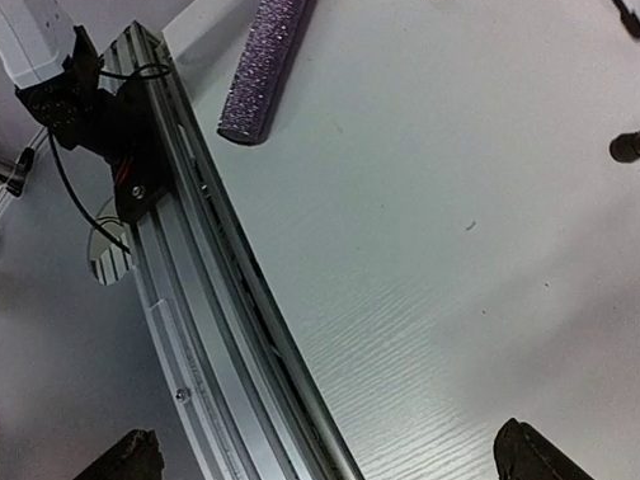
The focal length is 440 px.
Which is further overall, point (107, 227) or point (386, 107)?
point (107, 227)

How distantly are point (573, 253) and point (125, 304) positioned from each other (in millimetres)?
377

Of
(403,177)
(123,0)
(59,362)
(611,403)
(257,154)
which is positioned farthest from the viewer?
(123,0)

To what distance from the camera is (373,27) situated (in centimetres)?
35.1

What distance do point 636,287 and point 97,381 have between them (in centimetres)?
45.7

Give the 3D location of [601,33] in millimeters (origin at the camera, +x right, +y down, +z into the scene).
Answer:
(210, -155, 254)

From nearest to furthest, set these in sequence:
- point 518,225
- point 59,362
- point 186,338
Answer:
point 518,225, point 186,338, point 59,362

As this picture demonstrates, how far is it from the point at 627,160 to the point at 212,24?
449 millimetres

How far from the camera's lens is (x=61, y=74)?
298 millimetres

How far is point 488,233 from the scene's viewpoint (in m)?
0.26

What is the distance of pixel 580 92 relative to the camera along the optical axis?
254mm

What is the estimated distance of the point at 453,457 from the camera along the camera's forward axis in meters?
0.23

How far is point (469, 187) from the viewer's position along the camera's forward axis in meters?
0.28

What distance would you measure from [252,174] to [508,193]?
0.21 meters

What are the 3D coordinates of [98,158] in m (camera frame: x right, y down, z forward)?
(-0.269, -0.098, 0.477)

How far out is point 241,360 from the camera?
1.035 ft

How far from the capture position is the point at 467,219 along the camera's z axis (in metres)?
0.27

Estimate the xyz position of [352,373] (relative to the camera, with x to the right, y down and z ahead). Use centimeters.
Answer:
(2.1, 8.9, 28.1)

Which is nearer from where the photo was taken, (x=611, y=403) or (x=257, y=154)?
(x=611, y=403)

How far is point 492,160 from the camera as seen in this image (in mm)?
273

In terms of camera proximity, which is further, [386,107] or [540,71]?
[386,107]

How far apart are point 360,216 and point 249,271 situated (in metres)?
0.10

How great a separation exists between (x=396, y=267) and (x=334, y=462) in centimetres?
13.9
